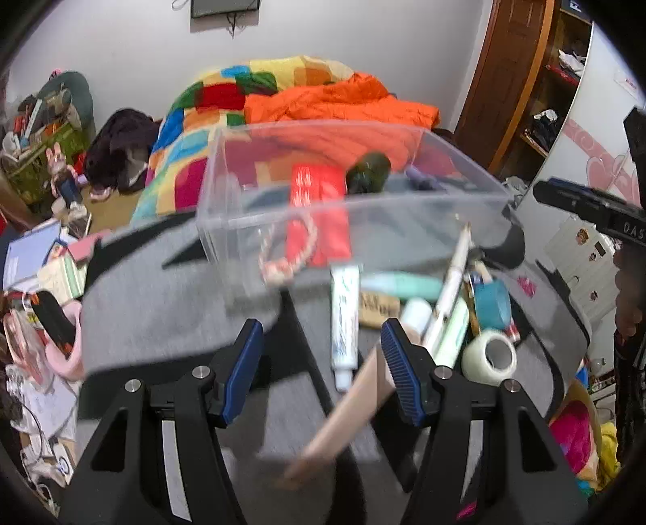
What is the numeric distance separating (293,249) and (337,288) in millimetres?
38

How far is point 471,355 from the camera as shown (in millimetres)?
135

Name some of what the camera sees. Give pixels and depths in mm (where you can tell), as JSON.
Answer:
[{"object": "dark green bottle", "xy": [370, 172], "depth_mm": 240}, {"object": "red packet", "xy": [319, 210], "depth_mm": 131}, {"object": "beige stick", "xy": [347, 408], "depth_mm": 108}, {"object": "white pen", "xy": [452, 279], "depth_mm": 160}, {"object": "grey cloth", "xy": [170, 323], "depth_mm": 146}, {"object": "clear plastic box", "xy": [226, 210]}]

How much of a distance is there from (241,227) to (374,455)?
0.147 m

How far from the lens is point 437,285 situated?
183 mm

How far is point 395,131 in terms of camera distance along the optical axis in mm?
268

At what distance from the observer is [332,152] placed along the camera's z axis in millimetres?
266

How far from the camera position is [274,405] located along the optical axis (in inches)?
4.92

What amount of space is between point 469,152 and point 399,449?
254.0 cm

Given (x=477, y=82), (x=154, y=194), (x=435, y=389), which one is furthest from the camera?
(x=477, y=82)

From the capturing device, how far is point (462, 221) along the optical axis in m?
0.182

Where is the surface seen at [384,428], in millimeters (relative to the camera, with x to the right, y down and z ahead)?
(36, 98, 119)

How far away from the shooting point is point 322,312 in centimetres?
17.2

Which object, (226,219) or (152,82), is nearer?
(226,219)

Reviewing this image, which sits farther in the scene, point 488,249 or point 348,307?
point 488,249

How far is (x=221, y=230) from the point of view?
0.390ft

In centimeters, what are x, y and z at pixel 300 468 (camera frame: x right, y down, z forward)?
(-1.1, 9.8, 8.6)

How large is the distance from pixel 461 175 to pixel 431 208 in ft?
0.426
